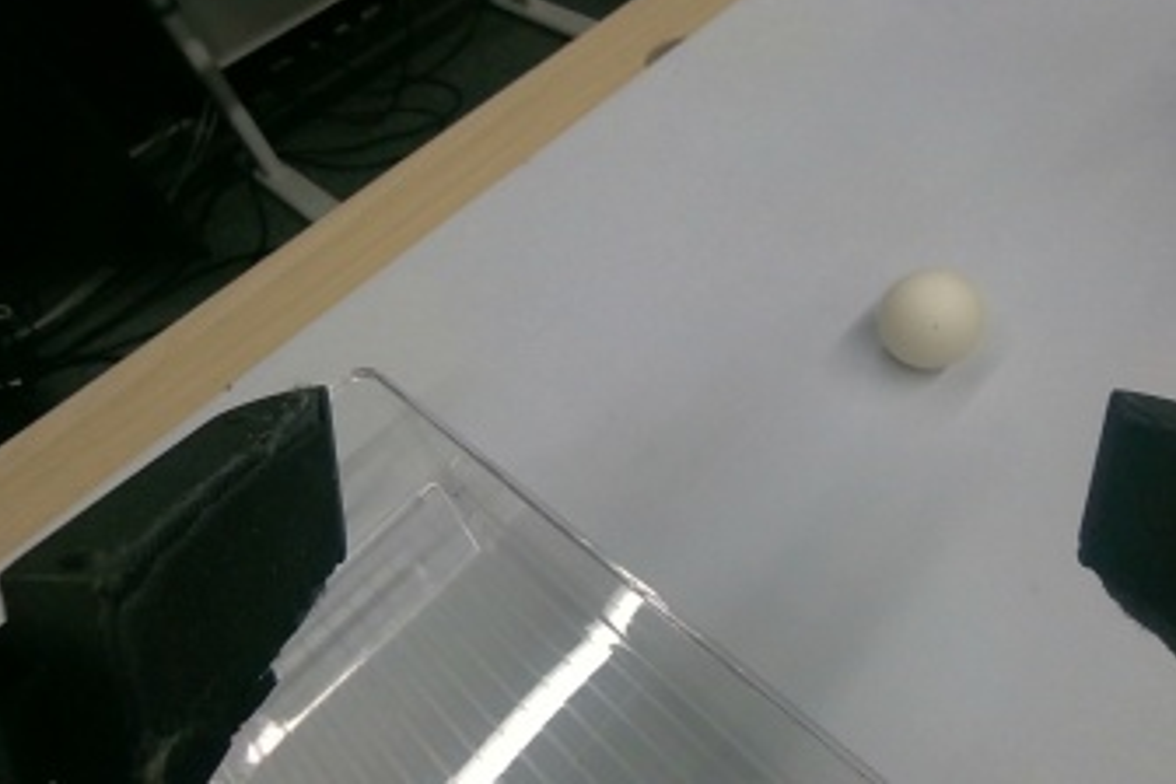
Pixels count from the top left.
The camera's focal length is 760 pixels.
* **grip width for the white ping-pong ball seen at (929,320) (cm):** 4
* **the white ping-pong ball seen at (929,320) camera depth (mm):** 286
